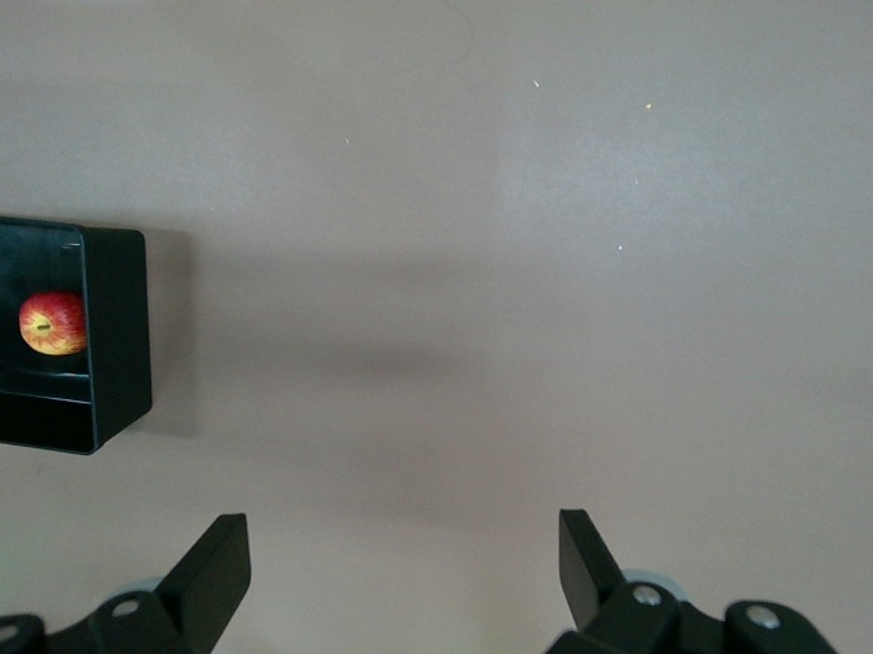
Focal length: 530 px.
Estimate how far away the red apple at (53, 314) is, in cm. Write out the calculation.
Actual span ≈ 6.9 cm
Opposite edges: (53, 292), (53, 354)
Span in pixels = 354 - 292 = 62 px
Distance from the camera = focal length * actual span / span in pixels = 530 * 6.9 / 62 = 59.0 cm
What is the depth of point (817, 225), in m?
0.499
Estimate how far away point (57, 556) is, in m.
0.720
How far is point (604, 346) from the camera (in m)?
0.552
